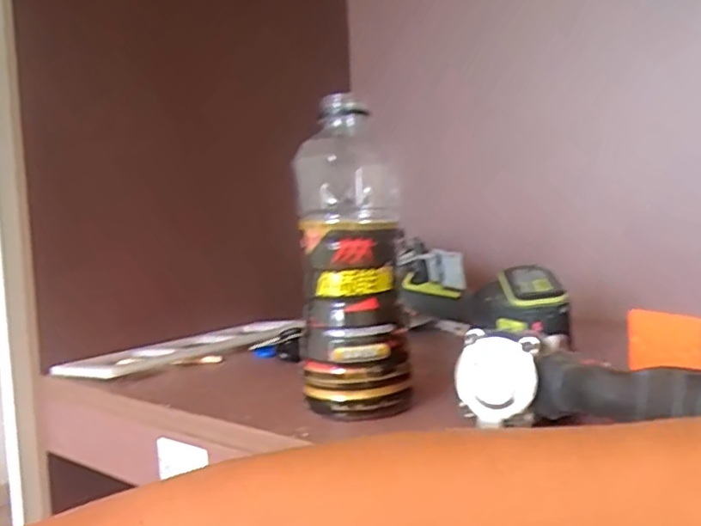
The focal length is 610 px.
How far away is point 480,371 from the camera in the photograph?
399 millimetres

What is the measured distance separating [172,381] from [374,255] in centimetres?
29.8

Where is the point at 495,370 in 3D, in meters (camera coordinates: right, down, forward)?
(0.093, 0.069, 0.393)

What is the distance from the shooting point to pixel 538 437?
226 millimetres

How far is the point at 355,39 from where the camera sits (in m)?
0.977

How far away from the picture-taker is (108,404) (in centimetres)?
57.3

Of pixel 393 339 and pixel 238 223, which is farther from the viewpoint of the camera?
pixel 238 223

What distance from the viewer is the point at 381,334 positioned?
450 mm

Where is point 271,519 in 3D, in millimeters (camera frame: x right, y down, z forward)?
(-26, 86, 207)

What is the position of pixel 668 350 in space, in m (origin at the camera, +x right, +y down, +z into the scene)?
(0.218, 0.060, 0.421)

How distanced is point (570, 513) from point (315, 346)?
286 millimetres

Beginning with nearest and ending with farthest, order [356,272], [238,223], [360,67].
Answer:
[356,272], [238,223], [360,67]

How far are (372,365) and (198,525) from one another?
0.248m

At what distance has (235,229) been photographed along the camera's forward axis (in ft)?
2.856

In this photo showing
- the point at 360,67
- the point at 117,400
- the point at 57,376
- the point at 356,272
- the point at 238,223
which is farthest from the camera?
the point at 360,67

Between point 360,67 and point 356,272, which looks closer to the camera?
point 356,272

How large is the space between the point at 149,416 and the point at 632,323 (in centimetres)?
39.4

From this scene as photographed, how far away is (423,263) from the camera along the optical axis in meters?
0.748

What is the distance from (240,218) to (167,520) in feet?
2.193

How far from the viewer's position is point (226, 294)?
0.992 m

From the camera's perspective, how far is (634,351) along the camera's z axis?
1.469ft

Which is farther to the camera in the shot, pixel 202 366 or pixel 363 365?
pixel 202 366

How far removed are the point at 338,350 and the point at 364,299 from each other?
4.2cm
